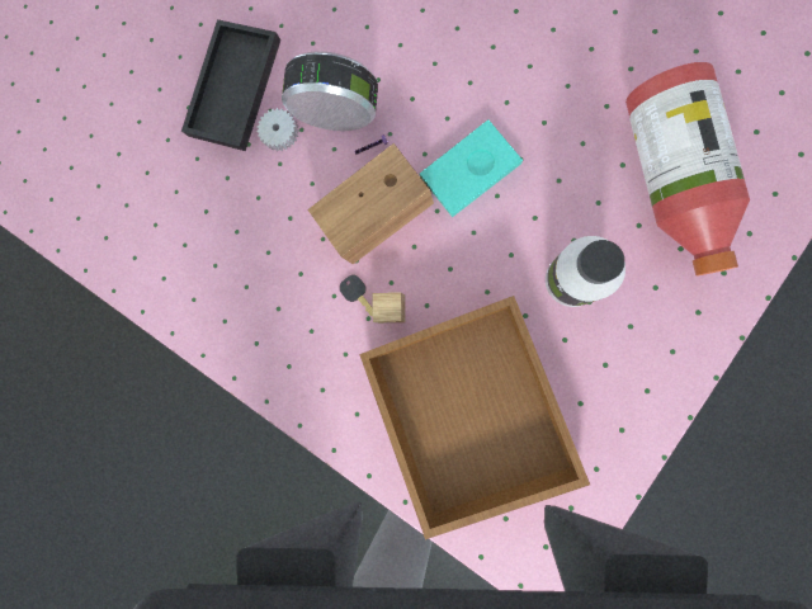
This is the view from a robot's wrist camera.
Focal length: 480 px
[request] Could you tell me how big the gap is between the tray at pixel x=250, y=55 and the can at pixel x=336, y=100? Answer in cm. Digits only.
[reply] 5.0
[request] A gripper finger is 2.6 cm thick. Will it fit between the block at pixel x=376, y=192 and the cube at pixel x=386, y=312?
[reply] yes
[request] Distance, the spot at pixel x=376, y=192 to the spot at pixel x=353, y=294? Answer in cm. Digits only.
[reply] 10.1
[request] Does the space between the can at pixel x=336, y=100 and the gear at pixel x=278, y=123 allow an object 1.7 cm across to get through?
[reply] no
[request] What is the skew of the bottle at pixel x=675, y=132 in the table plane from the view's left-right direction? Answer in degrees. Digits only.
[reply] 79
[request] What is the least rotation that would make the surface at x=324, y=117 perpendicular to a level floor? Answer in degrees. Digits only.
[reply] 0
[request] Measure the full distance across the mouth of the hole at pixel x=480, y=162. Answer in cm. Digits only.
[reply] 2.6
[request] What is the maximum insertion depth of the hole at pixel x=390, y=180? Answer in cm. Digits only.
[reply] 1.1
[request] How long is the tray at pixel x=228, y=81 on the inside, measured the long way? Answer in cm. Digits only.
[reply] 11.2
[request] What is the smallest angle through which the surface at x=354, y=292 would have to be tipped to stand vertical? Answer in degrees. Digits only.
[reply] 89
